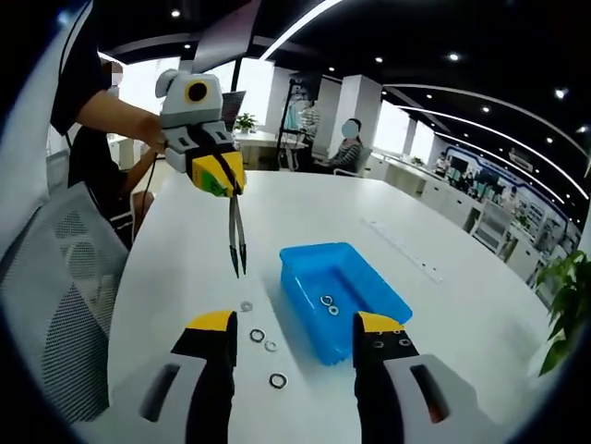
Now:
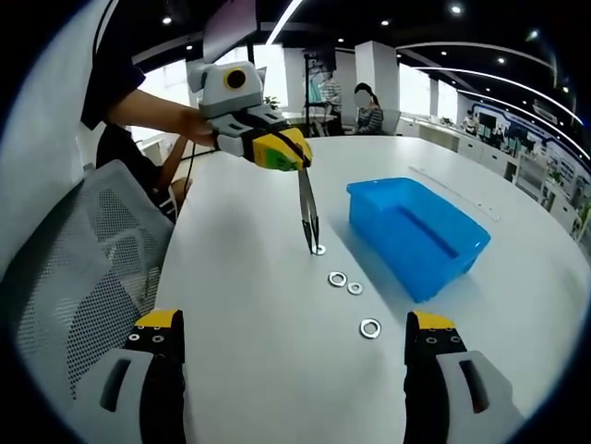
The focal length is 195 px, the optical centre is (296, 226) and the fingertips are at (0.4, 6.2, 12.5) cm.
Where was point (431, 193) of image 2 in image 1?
[364, 262]
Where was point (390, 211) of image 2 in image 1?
[321, 274]
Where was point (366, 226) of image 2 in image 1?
[291, 291]
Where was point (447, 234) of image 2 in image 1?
[372, 301]
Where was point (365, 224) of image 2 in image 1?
[291, 289]
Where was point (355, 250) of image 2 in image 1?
[279, 310]
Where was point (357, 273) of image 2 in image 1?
[276, 333]
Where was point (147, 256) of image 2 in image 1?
[101, 278]
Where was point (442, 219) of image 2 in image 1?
[370, 288]
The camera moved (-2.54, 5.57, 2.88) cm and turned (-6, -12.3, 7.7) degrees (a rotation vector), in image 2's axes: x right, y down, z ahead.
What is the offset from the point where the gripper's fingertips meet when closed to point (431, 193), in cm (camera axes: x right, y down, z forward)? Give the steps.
Match in image 1: (364, 262)
Lens distortion: too large to triangulate
Depth: about 22.7 cm
Right of the camera: about 19.2 cm
Down from the camera: about -4.6 cm
Offset = (right, down, depth) - fingertips = (19.2, -4.6, 22.7) - (0.4, 6.2, 12.5) = (18.8, -10.8, 10.2) cm
Between the fingers? no
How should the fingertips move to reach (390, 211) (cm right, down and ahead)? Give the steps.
Match in image 1: (321, 274)
Lens distortion: small
Corrected for the turn = (321, 274) rotated by (6, 12.3, -7.7) degrees = (370, 248)
Disparity in y = 248 - 211 = 37 px
Pixels from centre = 248 - 226 = 22 px
Depth = (focal length * move down - pixels from centre * move ahead) / disparity = (195 * 5.57 - 22 * 2.88) / 37 = (1086.15 - 63.36) / 37 = 1022.79 / 37 = 27.6 cm
Right of the camera: about 14.4 cm
Down from the camera: about -2.3 cm
Offset = (right, down, depth) - fingertips = (14.4, -2.3, 27.6) - (0.4, 6.2, 12.5) = (14.0, -8.5, 15.1) cm
Between the fingers? no
